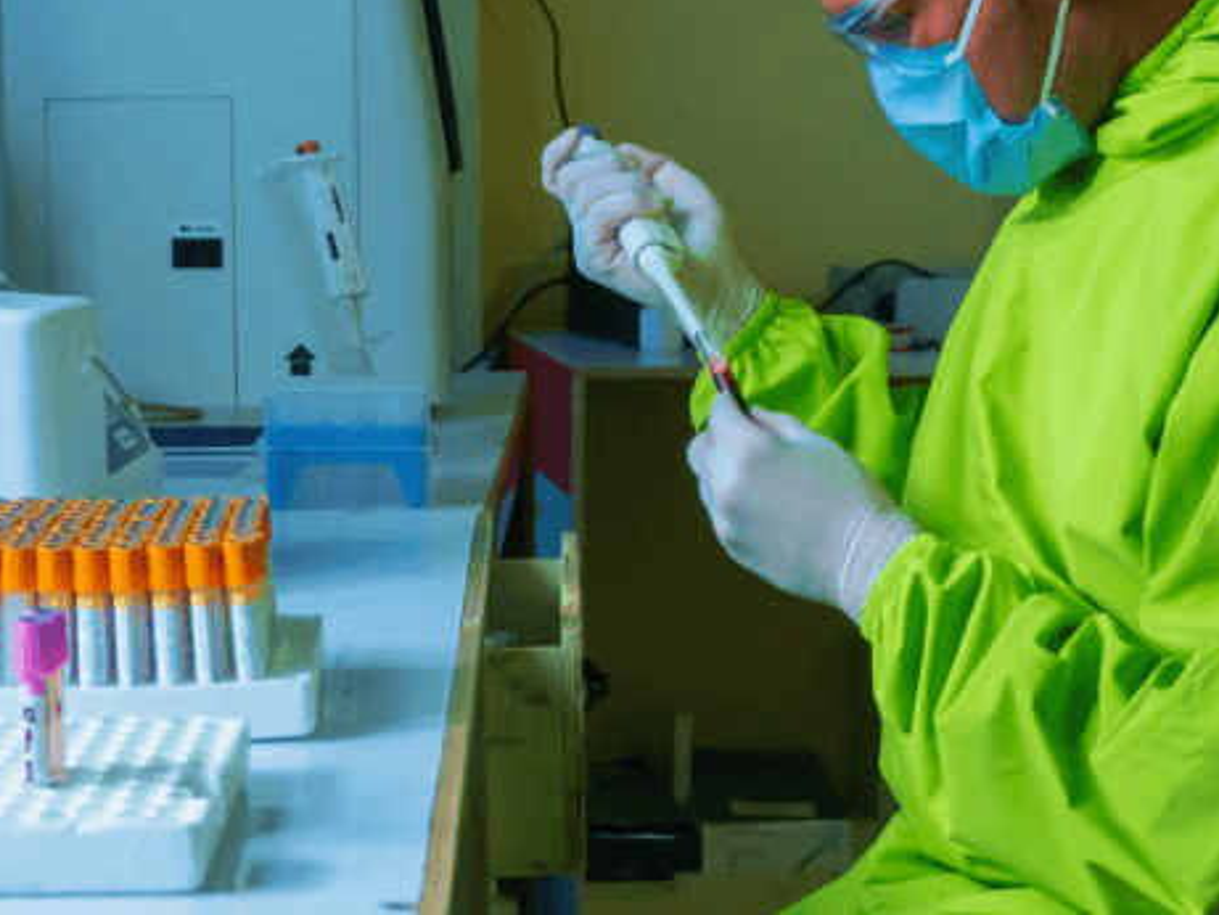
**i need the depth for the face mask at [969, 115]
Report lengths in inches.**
~58.0in

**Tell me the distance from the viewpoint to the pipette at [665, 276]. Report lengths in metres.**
~1.651m

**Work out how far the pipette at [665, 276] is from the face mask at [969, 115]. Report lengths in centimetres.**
~25.6cm

